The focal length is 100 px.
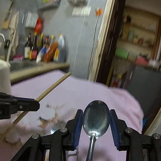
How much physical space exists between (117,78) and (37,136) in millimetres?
1812

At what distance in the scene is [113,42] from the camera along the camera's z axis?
54.06 inches

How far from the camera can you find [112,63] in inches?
71.00

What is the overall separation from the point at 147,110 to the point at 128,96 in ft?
3.047

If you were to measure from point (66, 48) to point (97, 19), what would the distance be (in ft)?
1.229

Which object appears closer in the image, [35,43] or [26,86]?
[26,86]

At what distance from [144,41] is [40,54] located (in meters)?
1.875

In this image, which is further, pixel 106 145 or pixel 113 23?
pixel 113 23

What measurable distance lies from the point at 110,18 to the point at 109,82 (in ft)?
4.325

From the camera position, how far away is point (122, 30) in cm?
162.8

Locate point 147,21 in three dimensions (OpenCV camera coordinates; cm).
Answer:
(135.1, -132.5, 134.7)

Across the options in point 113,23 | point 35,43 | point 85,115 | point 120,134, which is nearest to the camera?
point 120,134

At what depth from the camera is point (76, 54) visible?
0.811 m

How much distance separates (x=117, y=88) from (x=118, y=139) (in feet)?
5.546

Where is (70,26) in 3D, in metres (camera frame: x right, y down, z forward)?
(-0.105, -0.491, 0.768)

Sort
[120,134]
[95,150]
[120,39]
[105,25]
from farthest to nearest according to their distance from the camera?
[120,39] > [105,25] > [95,150] > [120,134]

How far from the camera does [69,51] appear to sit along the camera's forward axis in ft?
2.737

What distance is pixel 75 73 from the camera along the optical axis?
0.859 m

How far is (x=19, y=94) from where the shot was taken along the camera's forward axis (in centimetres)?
29.4

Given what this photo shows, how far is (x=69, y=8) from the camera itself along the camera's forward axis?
72.5cm

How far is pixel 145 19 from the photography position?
4.486 feet

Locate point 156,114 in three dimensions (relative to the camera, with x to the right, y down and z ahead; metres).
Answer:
(0.711, 0.319, 0.647)

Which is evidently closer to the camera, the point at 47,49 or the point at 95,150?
the point at 95,150
